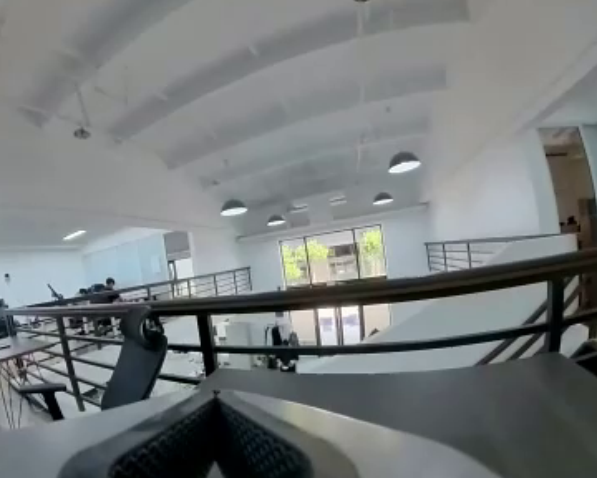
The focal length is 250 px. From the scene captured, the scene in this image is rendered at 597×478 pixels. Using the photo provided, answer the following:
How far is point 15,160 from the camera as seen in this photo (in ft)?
6.813

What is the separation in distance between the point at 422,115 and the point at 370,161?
6.208ft

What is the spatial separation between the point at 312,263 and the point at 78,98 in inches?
254.59

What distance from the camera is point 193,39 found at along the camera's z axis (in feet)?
8.351

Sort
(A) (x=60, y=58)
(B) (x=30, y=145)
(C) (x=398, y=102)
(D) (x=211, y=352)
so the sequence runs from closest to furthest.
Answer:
1. (D) (x=211, y=352)
2. (A) (x=60, y=58)
3. (B) (x=30, y=145)
4. (C) (x=398, y=102)

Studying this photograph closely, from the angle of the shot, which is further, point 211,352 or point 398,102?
point 398,102

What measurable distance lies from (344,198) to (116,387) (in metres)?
7.253

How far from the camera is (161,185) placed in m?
4.998

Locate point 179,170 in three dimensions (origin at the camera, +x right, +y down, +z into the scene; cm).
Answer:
(-275.0, -173.6, 553.4)

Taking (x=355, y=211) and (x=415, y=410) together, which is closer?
(x=415, y=410)

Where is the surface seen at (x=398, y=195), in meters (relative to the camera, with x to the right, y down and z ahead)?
(2.878, -1.260, 7.398)

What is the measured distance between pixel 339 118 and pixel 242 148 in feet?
6.942

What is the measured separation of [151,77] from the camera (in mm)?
2874

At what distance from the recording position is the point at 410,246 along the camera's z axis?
23.828 ft

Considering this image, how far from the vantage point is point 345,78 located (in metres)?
4.031

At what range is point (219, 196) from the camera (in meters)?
7.078

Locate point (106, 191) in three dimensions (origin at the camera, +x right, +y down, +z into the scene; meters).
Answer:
(-3.343, -0.966, 3.645)

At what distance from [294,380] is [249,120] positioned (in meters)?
4.917

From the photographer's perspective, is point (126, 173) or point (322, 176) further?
point (322, 176)

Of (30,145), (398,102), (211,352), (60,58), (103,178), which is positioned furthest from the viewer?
(398,102)

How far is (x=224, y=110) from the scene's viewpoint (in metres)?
4.201

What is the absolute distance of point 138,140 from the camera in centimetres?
417.7

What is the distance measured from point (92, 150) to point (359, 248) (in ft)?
22.560
